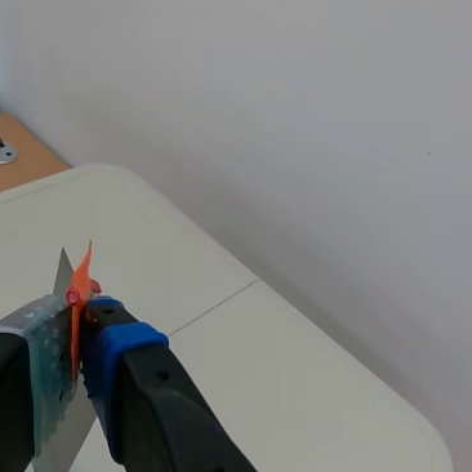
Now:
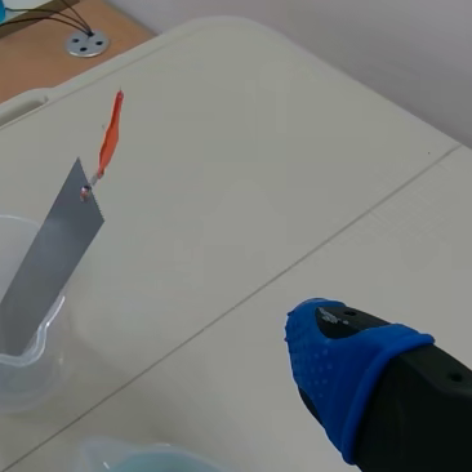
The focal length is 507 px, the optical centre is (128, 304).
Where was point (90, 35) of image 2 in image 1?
[2, 146]
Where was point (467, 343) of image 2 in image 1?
[250, 409]
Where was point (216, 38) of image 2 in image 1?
[103, 180]
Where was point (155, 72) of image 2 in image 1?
[57, 200]
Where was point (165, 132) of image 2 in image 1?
[61, 246]
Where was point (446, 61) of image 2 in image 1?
[259, 218]
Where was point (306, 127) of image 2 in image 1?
[161, 254]
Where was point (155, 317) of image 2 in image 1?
hidden
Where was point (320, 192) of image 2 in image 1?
[166, 302]
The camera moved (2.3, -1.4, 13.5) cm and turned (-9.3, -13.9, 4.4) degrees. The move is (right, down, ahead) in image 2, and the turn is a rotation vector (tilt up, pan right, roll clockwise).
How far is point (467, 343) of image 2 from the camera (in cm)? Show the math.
Same point in image 1: (250, 409)
Lens distortion: too large to triangulate
Estimated depth: about 30.8 cm
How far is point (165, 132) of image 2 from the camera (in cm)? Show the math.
Same point in image 1: (61, 246)
Lens distortion: small
With the camera's turn undone = (61, 246) rotated by (9.3, 13.9, -4.4) degrees = (177, 161)
Parallax in y = 161 - 132 = 29 px
Pixels from centre = 161 - 304 = -143 px
Depth = (focal length * move down - pixels from centre * move ahead) / parallax = (507 * (-1.4) - (-143) * 13.5) / 29 = (-709.8 - (-1930.5)) / 29 = 1220.7 / 29 = 42.1 cm
